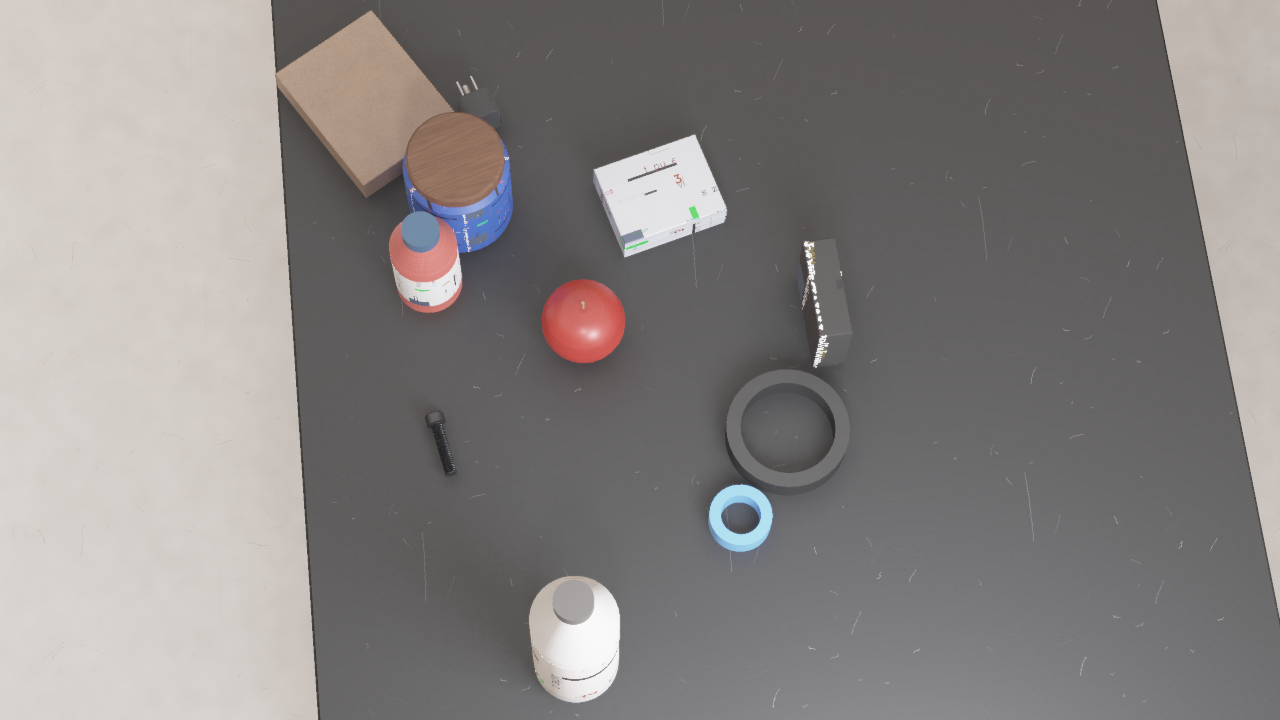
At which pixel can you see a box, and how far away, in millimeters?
[824,302], 1980 millimeters

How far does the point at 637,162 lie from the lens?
6.783 feet

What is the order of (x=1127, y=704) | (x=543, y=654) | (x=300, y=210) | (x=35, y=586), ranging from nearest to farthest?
(x=543, y=654) < (x=1127, y=704) < (x=300, y=210) < (x=35, y=586)

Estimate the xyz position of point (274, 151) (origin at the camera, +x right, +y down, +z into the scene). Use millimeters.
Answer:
(-431, -246, 2947)

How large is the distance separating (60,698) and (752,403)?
106.1 cm

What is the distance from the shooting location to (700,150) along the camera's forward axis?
6.798ft

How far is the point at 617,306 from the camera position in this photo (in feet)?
6.569

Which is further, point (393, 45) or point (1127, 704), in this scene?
point (393, 45)

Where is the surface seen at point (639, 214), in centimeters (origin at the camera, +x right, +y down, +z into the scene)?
(0.0, -12.0, 205.2)

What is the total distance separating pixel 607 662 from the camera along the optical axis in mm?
1860

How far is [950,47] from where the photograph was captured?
214.0cm

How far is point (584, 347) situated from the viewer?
199.2 cm

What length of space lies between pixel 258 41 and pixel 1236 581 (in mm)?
1484

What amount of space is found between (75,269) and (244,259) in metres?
0.195

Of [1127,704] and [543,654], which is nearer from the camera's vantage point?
[543,654]

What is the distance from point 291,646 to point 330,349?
78.9cm

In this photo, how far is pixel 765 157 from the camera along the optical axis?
2.103 m

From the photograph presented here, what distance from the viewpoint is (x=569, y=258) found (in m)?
2.069
